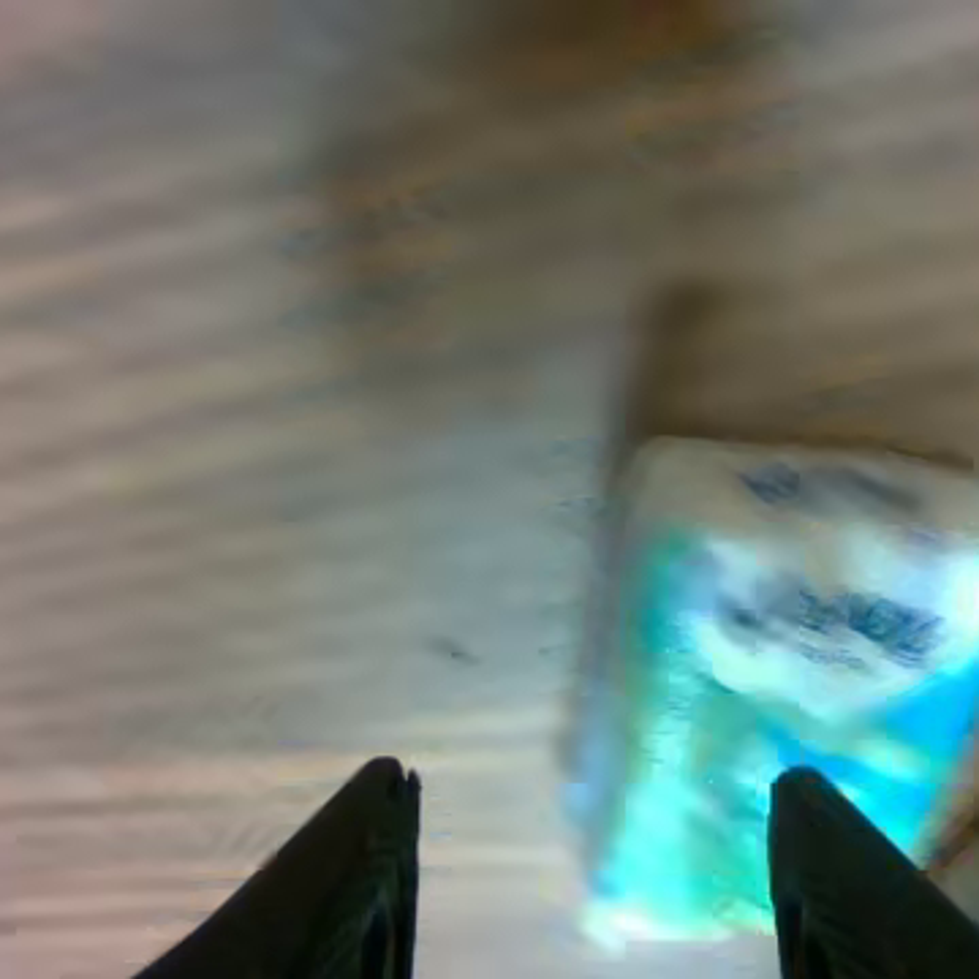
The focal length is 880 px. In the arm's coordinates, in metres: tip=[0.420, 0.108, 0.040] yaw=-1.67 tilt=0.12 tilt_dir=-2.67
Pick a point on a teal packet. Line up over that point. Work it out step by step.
Teal packet: at (833, 575)
Spot straight below the gripper: (599, 576)
Offset right in the picture ≈ 0.028 m
Offset up in the picture ≈ 0.014 m
Picture right, in the arm's axes = (cos(yaw), sin(yaw)) = (cos(-1.67), sin(-1.67)) = (-0.099, -0.995)
Picture up, in the arm's axes = (-sin(yaw), cos(yaw)) = (0.995, -0.099)
Move = offset right · picture right + offset up · picture up = 0.028 · (-0.099, -0.995) + 0.014 · (0.995, -0.099) = (0.011, -0.029) m
Target = tip + move = (0.420, 0.108) + (0.011, -0.029) = (0.431, 0.079) m
Length of the move = √(0.011² + (-0.029)²) = 0.031 m
Lined up to begin with (within 0.02 m)? 0.031 ≥ 0.02, so no
